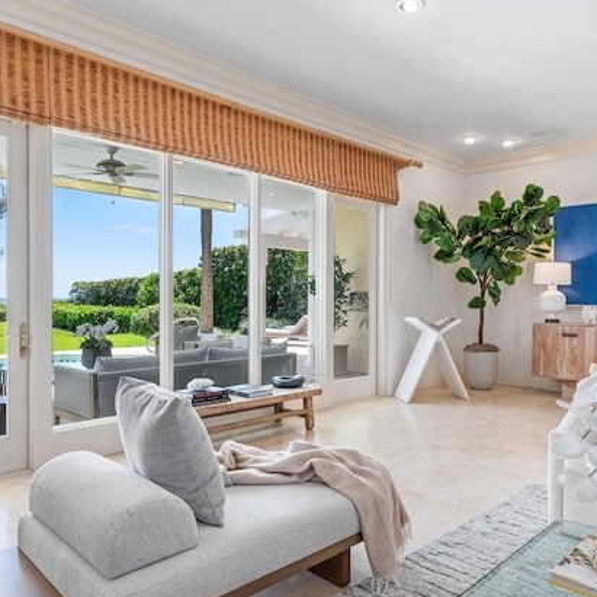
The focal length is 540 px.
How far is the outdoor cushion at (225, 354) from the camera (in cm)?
468.4
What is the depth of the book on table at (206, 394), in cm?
398.6
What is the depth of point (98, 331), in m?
3.809
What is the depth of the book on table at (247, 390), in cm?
436.3
